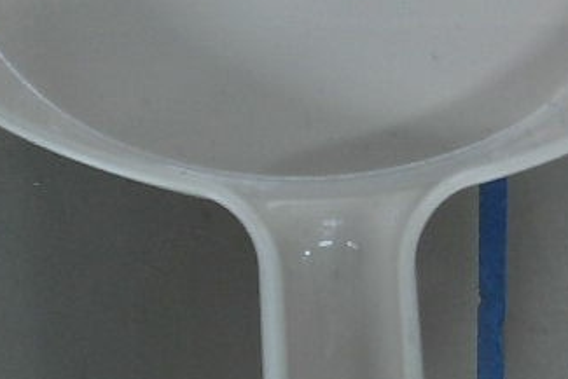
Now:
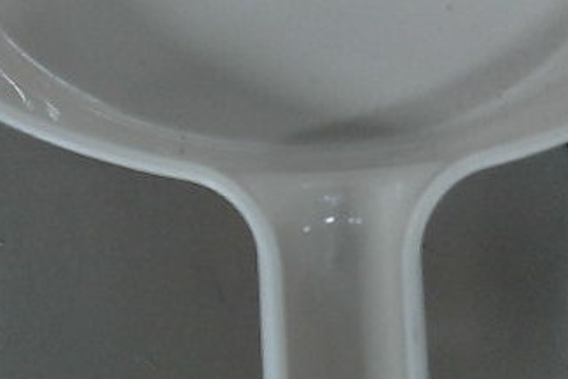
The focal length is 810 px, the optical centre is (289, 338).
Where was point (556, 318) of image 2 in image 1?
[465, 223]
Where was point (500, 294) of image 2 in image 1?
hidden
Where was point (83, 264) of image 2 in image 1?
[101, 197]
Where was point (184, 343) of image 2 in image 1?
[181, 254]
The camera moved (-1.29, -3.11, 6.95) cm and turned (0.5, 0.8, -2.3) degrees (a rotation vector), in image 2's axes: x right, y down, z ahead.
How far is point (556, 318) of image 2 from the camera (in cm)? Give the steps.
In image 1: (465, 223)
Lens distortion: small
With the camera's turn undone = (465, 223) rotated by (-0.5, -0.8, 2.3) degrees = (457, 237)
Shift in x = 457 - 556 = -99 px
Pixels from centre = 457 - 289 = 168 px
Depth = (focal length * move right - pixels from centre * move ahead) / shift = (810 * (-1.29) - 168 * 6.95) / (-99) = (-1044.9 - 1167.6) / (-99) = -2212.5 / (-99) = 22.3 cm
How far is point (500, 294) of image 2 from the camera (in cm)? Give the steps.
In image 1: hidden, so can't triangulate
Depth by eye: about 22.4 cm
